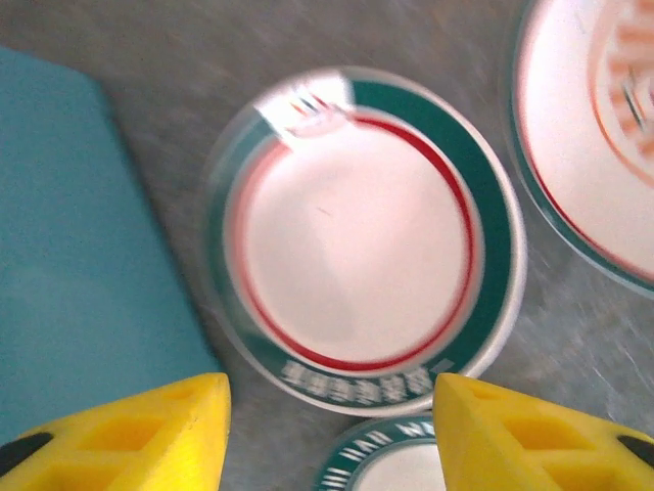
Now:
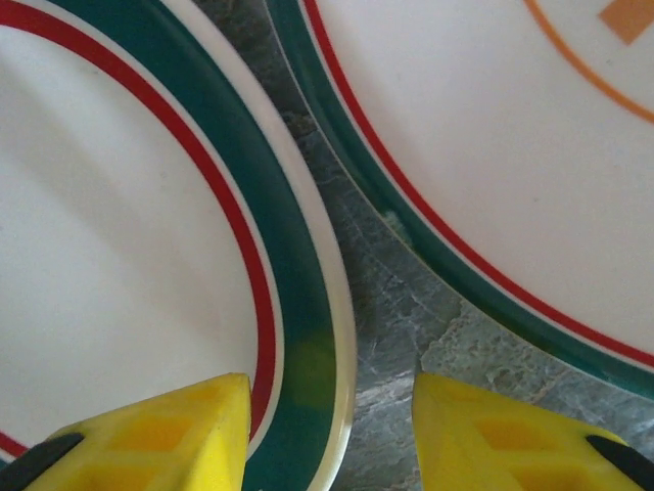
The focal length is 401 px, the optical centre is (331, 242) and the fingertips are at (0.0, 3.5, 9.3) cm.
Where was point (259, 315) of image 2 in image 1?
[467, 278]
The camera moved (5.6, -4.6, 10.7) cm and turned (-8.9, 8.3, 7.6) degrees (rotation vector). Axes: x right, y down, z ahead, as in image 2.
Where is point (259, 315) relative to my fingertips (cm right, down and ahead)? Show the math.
In image 1: (467, 278)
Lens distortion: small
With the camera's turn undone = (467, 278) rotated by (8.9, -8.3, -7.6) degrees = (404, 202)
Parallax in x = 404 − 259 = 145 px
Pixels from centre = 404 − 331 = 73 px
Depth = (focal length × move right − pixels from centre × move ahead) ÷ parallax = (401 × 5.6 − 73 × 10.7) ÷ 145 = (2245.6 − 781.1) ÷ 145 = 1464.5 ÷ 145 = 10.1 cm
Right of the camera = (x − centre x) × depth ÷ focal length = (259 − 331) × 10.1 ÷ 401 = -1.8 cm
Down from the camera = (y − centre y) × depth ÷ focal length = (315 − 242) × 10.1 ÷ 401 = 1.8 cm
Offset = (right, down, depth) − fingertips = (-1.8, 1.8, 10.1) − (0.0, 3.5, 9.3) = (-1.8, -1.7, 0.8) cm
Between the fingers? maybe
